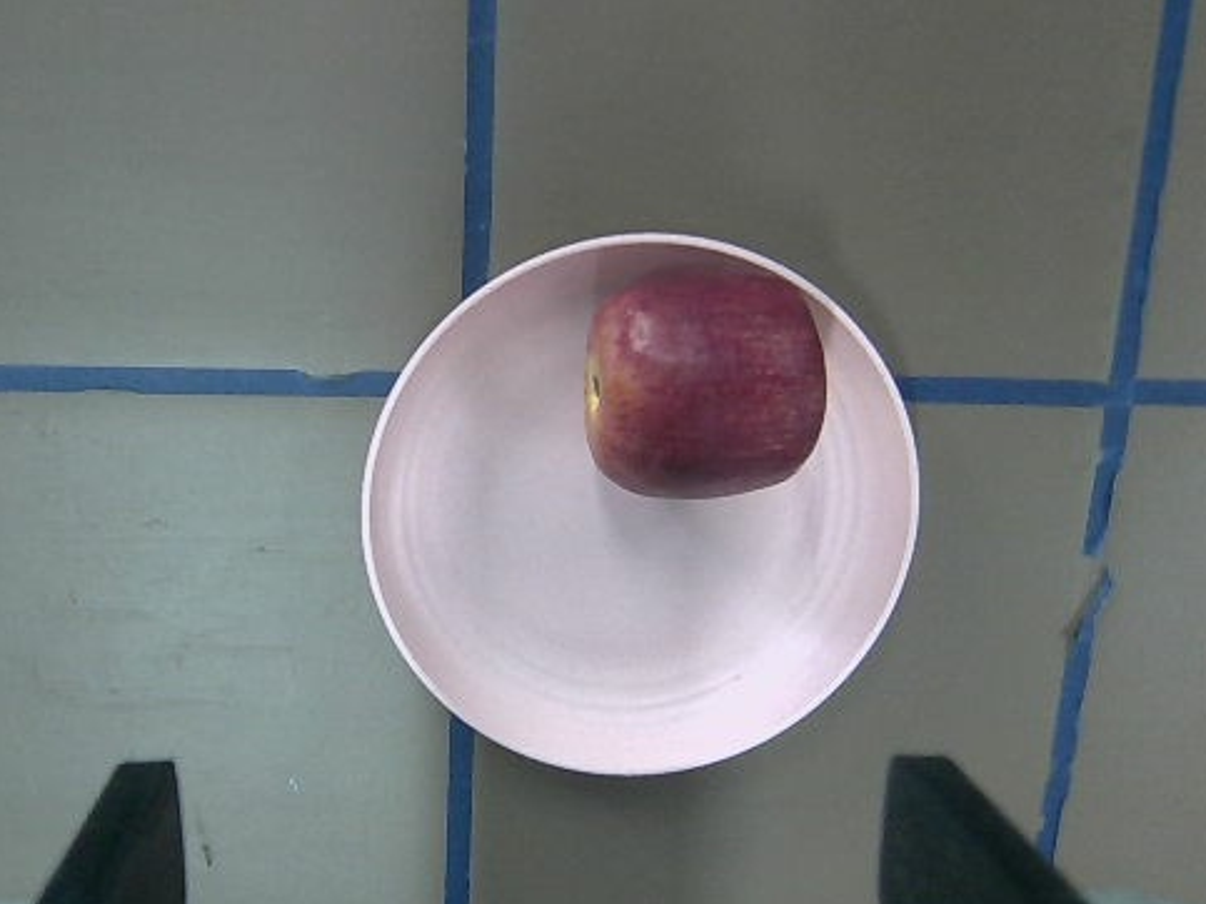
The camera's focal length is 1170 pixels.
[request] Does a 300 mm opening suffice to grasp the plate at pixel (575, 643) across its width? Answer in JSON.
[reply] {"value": true}
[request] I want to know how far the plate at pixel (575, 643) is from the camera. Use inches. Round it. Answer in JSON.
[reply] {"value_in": 17}
